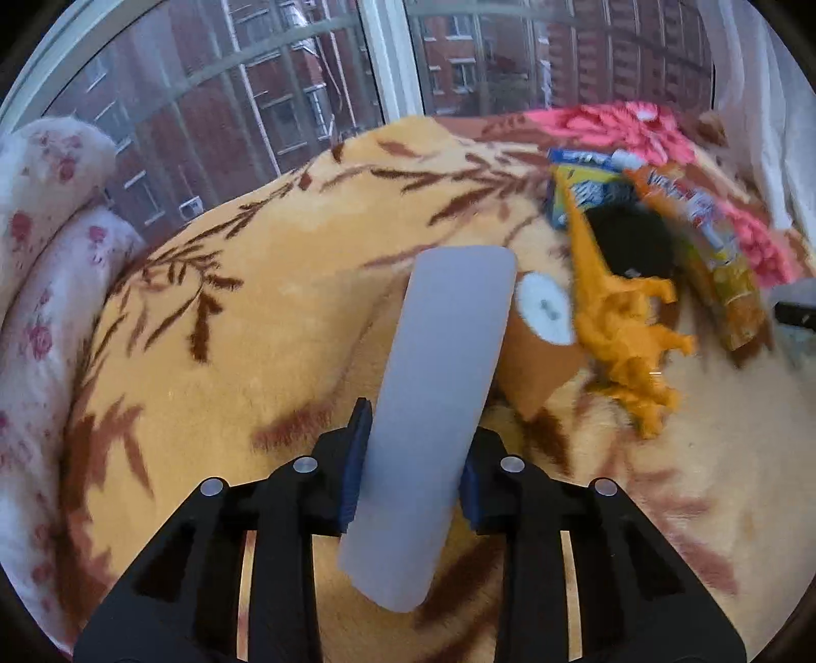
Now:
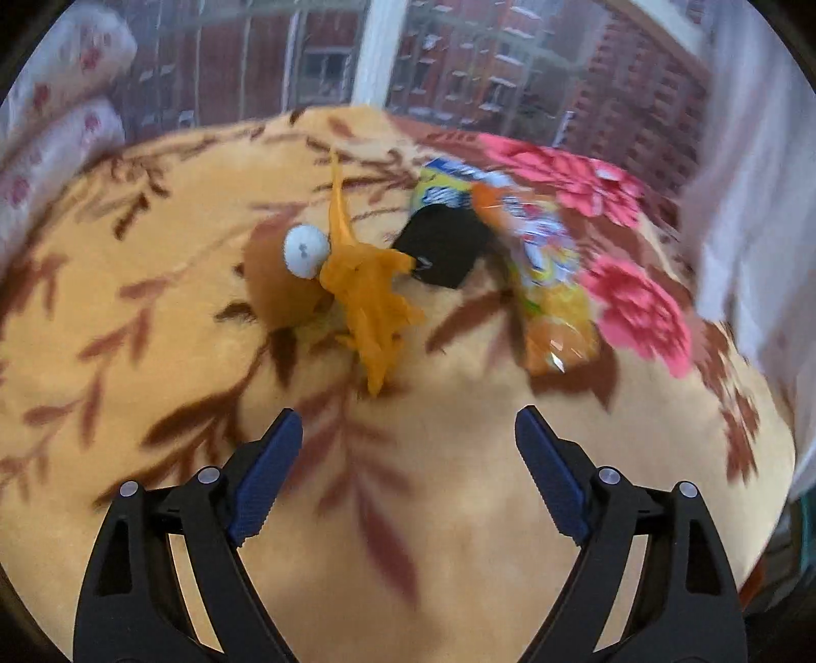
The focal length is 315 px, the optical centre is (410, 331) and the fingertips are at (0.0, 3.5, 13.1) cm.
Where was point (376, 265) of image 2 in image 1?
[642, 299]
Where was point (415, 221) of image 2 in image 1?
[601, 231]
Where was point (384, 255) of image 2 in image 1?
[647, 285]
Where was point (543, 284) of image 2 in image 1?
[722, 260]
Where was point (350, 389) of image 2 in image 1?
[626, 443]
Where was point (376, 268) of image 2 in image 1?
[643, 301]
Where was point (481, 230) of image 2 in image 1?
[661, 222]
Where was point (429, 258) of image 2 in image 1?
[636, 268]
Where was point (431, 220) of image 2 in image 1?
[619, 226]
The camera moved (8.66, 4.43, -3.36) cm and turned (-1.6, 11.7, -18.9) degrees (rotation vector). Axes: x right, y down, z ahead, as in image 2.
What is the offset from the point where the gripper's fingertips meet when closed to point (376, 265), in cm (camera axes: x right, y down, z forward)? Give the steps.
Match in image 1: (642, 299)
Lens distortion: too large to triangulate
Depth: about 15.0 cm
Right of the camera = (x - centre x) * depth / focal length = (376 - 410) * 15.0 / 315 = -1.6 cm
Down from the camera = (y - centre y) * depth / focal length = (265 - 331) * 15.0 / 315 = -3.1 cm
From the fingertips = (right, down, depth) - fingertips = (-1.6, -3.1, 15.0) - (0.0, 3.5, 13.1) = (-1.6, -6.6, 1.9) cm
Between the fingers? no
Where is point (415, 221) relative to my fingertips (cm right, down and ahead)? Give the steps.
Match in image 1: (601, 231)
Lens distortion: too large to triangulate
Depth: about 20.7 cm
Right of the camera: about 0.3 cm
Down from the camera: about -7.6 cm
From the fingertips = (right, down, depth) - fingertips = (0.3, -7.6, 20.7) - (0.0, 3.5, 13.1) = (0.3, -11.1, 7.6) cm
Between the fingers? no
